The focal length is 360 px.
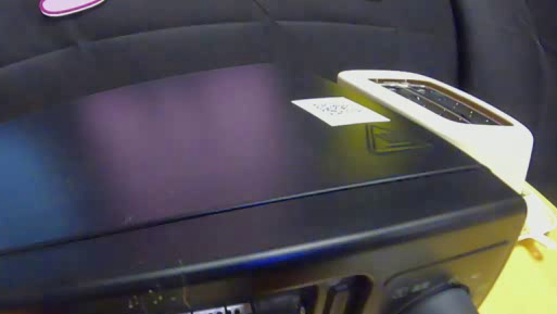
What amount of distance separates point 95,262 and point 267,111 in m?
0.11

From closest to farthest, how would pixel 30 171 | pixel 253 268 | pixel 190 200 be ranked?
pixel 253 268 < pixel 190 200 < pixel 30 171

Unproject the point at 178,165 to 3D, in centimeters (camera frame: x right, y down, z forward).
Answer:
(-3.3, 0.3, 11.5)

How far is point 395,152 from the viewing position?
0.12 meters

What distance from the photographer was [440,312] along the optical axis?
0.311ft

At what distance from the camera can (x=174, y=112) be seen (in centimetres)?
17.2

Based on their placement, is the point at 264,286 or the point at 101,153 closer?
the point at 264,286

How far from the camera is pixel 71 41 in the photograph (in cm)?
49.4

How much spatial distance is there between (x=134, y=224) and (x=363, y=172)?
0.07 metres

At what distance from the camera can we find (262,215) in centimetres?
8.7

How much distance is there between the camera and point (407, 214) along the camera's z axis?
88 mm

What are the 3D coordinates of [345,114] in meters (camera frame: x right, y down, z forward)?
(0.030, -0.022, 0.155)

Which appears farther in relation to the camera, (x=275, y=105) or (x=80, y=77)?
(x=80, y=77)

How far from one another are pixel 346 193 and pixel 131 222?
5.9 centimetres

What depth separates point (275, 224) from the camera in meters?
0.08

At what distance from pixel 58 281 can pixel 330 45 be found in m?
0.68

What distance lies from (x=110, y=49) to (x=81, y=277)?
559mm

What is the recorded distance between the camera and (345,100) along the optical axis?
17.5cm

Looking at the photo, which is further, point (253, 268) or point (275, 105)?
point (275, 105)

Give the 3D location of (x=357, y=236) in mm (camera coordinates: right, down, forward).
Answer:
(19, 19, 80)

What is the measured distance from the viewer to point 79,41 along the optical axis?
50.0cm

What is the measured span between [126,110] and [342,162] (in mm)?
130

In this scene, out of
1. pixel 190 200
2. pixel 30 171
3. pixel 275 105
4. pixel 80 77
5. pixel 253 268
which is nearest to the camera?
pixel 253 268
